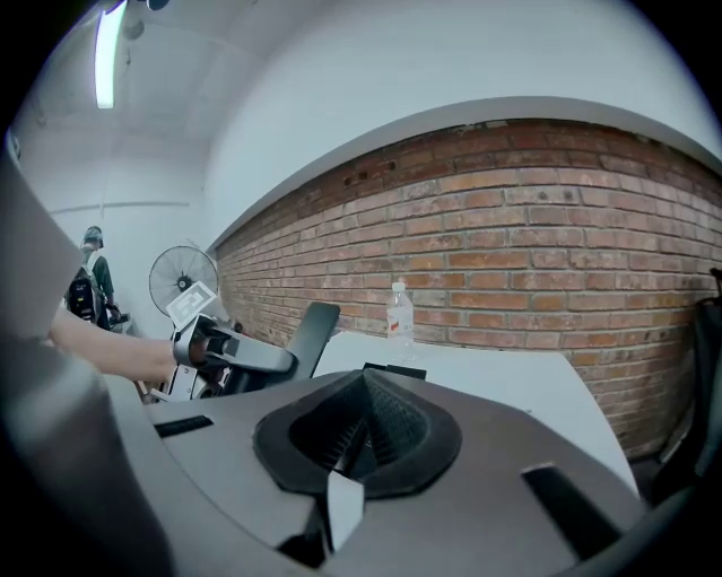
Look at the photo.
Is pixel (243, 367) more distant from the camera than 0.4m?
Nope.
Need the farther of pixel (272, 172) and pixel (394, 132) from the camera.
pixel (272, 172)
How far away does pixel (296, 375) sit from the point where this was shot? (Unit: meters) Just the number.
0.166
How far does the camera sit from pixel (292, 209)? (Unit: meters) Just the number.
0.855
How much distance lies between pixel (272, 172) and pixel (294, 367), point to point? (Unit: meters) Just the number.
0.901
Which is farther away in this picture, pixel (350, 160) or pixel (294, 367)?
pixel (350, 160)
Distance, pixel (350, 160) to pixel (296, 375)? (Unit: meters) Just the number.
0.763
